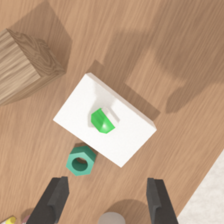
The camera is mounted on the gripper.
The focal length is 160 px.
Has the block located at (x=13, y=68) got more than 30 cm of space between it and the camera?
No.
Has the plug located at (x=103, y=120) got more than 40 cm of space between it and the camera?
No.
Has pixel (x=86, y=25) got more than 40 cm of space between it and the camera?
No.
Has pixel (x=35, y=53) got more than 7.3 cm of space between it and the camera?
Yes.
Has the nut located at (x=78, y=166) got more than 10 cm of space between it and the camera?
Yes.
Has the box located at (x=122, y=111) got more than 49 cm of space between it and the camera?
No.
